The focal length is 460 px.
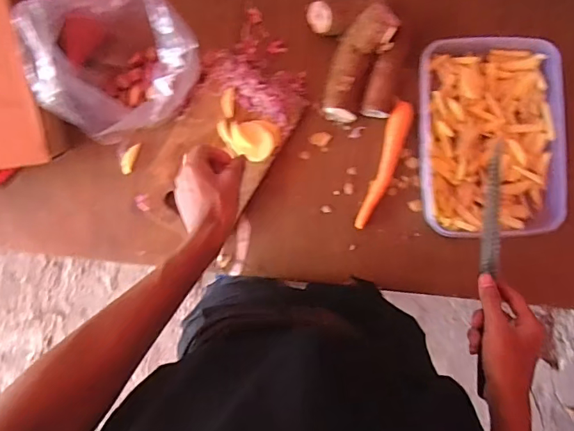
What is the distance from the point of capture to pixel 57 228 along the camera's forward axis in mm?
664

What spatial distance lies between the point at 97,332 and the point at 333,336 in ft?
0.611

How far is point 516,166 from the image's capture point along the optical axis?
63.6cm

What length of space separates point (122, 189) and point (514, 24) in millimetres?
641

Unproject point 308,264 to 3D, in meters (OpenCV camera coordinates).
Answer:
(0.032, 0.071, 0.671)

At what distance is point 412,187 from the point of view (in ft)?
2.164

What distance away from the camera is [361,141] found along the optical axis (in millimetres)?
657

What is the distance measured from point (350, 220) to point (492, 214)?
19.4 centimetres

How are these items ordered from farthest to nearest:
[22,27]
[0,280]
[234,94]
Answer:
1. [0,280]
2. [234,94]
3. [22,27]

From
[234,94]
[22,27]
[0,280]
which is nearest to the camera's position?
[22,27]

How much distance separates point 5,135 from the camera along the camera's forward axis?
1.880ft

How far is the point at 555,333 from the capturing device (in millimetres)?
1462

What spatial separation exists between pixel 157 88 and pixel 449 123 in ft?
1.306

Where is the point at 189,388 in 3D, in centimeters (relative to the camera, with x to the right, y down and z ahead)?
(-6.6, 11.8, 32.2)

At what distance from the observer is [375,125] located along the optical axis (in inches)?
25.79

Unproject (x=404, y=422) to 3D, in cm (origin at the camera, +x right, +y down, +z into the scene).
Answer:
(8.8, 15.5, 34.2)

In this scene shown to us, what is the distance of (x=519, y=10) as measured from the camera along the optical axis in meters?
0.699

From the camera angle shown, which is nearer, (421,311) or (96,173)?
(96,173)

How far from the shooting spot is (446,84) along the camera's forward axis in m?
0.650

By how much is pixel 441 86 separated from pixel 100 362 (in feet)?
1.816

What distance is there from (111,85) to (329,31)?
1.031 feet

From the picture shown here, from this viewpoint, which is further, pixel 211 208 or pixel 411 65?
pixel 411 65
